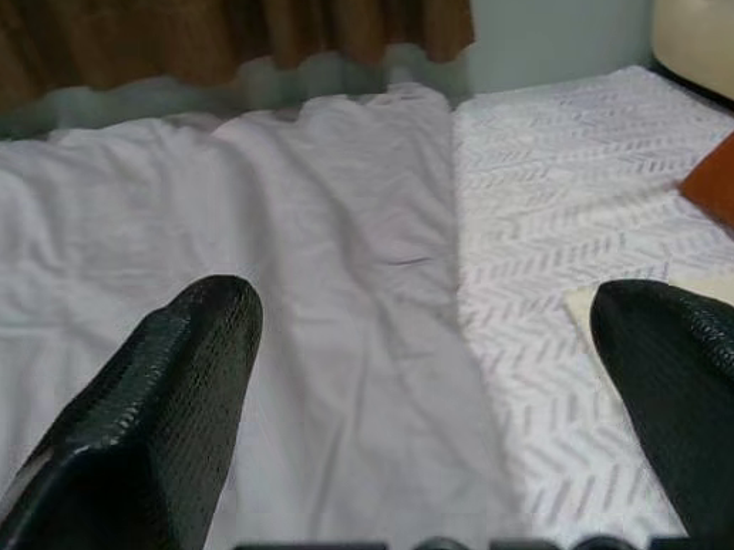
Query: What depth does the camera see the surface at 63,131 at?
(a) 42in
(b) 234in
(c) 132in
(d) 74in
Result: a
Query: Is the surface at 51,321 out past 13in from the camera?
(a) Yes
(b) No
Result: a
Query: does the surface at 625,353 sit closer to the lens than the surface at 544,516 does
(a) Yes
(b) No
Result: a
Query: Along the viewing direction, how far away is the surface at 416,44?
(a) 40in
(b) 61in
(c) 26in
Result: a
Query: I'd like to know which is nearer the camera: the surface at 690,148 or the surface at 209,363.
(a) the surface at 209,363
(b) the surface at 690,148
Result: a
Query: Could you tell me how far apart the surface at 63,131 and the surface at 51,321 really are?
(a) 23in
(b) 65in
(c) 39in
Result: a
